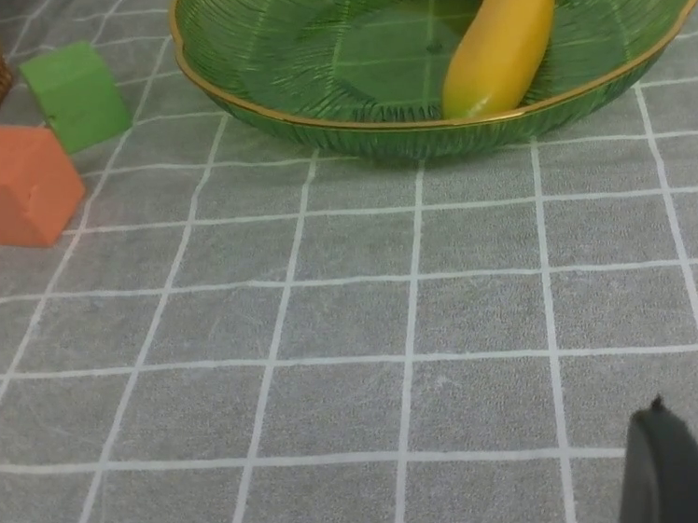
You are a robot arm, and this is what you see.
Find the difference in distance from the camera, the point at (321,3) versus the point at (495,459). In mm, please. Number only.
232

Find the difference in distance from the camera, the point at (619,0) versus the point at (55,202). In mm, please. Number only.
60

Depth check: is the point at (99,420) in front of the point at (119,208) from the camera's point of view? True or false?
True

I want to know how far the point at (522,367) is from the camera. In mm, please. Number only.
276

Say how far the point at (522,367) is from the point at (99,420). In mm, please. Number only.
144

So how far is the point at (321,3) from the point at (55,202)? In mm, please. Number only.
202

